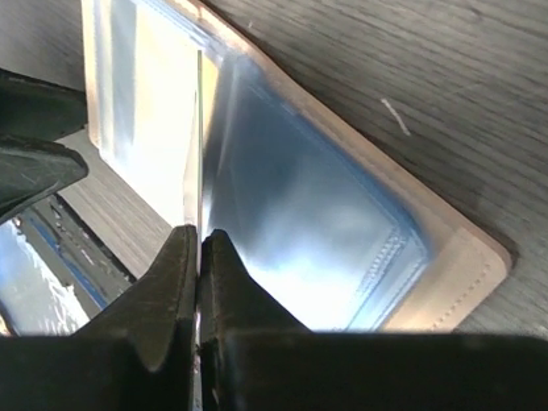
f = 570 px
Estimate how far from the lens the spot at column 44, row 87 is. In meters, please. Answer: That's 0.231 m.
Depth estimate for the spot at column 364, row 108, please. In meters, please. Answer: That's 0.133 m.
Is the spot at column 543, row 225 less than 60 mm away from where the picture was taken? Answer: No
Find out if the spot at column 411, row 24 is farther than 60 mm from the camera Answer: Yes
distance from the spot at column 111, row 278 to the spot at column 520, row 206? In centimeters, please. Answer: Roughly 27.4 cm in a straight line.
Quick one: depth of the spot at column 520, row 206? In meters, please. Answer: That's 0.116 m.
